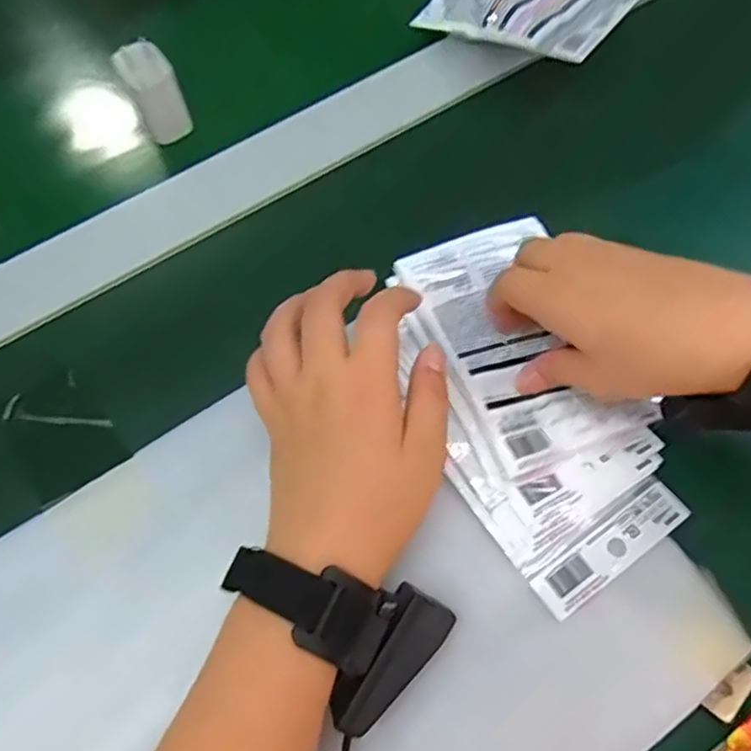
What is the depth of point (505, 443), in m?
0.356
